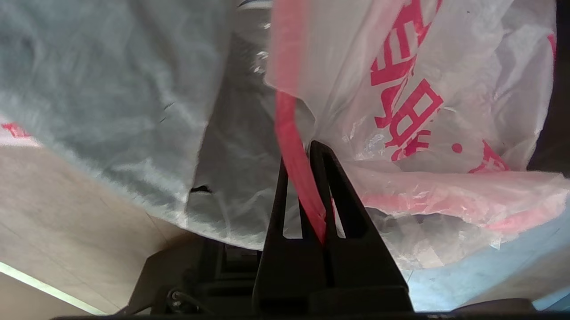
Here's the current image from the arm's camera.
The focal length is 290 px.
Relative to the camera, point x=511, y=254 sits at a depth of 74.3 centimetres.
Depth-wise, of point x=174, y=256 and point x=530, y=281, the nearer is point x=174, y=256.
From point x=174, y=256 to point x=516, y=284 it is 100.5 centimetres.
The straight-line distance between point x=515, y=254 and point x=511, y=254 is 0.8 centimetres.
The actual distance between point x=153, y=267 and point x=54, y=210 is close to 23.0 centimetres.
